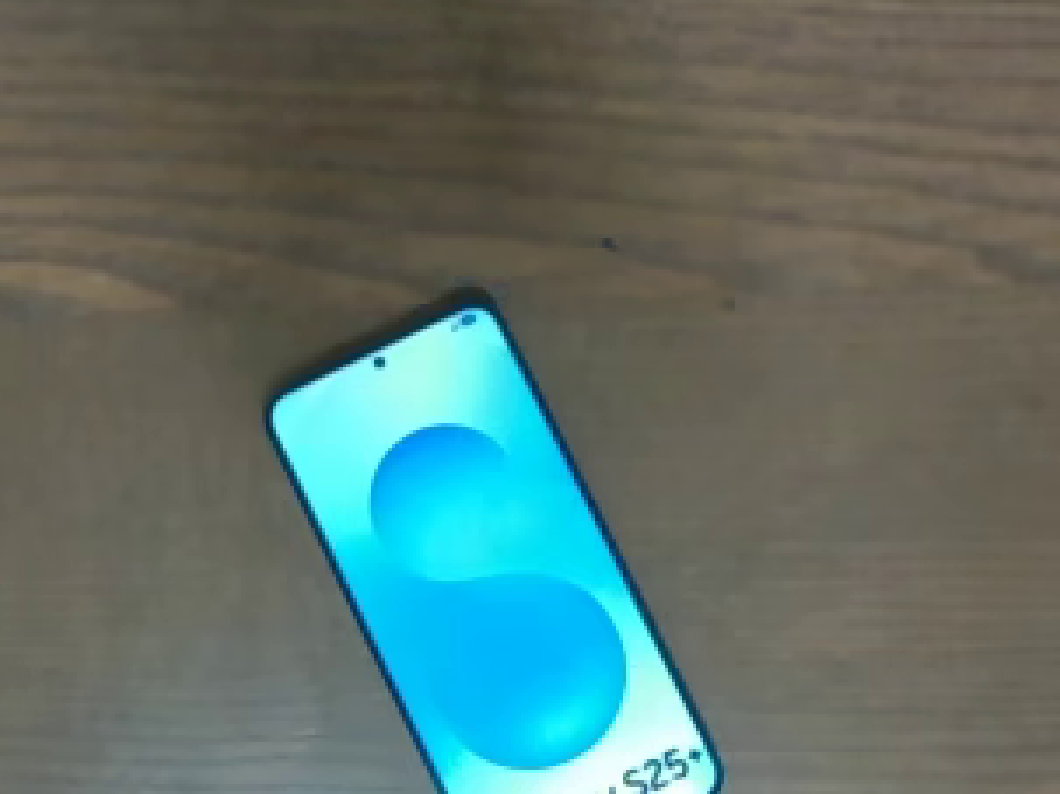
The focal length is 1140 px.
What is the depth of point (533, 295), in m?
0.34
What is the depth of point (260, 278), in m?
0.34
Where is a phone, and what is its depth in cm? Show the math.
Location: (418, 442)
Opposite edges: (373, 649), (602, 536)
Size in the image = sqrt((602 - 373)**2 + (649 - 536)**2) = 255 px
True size ~ 7.2 cm
Depth = focal length * true size / size in the image = 1140 * 7.2 / 255 = 32.2 cm
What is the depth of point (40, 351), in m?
0.34
